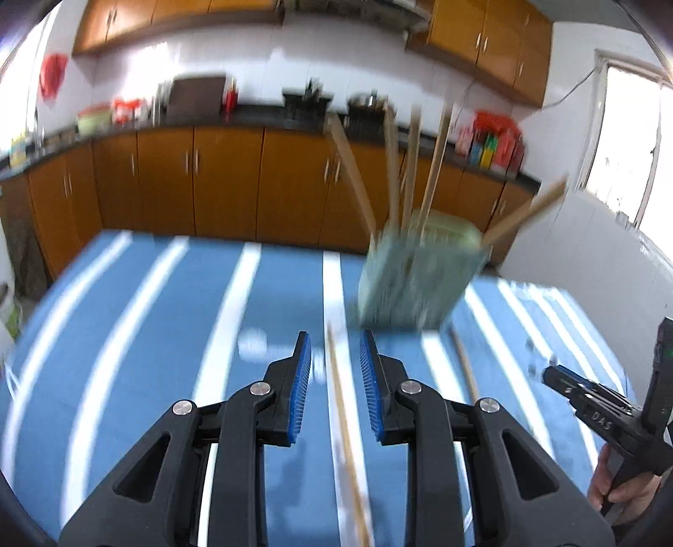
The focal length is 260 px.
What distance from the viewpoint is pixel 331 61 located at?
1343 mm

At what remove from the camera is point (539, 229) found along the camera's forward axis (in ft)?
4.899

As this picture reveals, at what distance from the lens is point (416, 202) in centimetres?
146.7

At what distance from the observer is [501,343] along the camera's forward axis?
1.147ft

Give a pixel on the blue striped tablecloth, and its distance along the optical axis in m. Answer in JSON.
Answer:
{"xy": [147, 337], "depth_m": 0.239}

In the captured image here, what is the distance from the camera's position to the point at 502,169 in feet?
5.157

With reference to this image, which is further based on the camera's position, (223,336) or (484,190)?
(484,190)

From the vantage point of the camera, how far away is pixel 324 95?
1.229m

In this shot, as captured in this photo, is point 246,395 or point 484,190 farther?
point 484,190

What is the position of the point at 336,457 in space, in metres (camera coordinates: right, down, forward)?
(0.001, 0.164, 0.189)

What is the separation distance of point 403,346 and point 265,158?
3.965ft

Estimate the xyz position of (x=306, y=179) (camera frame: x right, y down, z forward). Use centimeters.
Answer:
(-15.5, -49.6, 131.5)

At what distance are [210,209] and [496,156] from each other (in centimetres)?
201.8

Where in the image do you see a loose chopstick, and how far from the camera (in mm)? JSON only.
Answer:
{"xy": [347, 438], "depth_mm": 207}

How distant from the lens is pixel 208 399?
20.7 cm

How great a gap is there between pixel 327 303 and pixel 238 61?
6.071 feet

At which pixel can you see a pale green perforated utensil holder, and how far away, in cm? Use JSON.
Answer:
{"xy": [414, 274], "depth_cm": 26.6}

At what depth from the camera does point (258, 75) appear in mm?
1333

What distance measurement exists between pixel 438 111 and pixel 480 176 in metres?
0.687

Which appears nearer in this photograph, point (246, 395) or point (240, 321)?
point (246, 395)
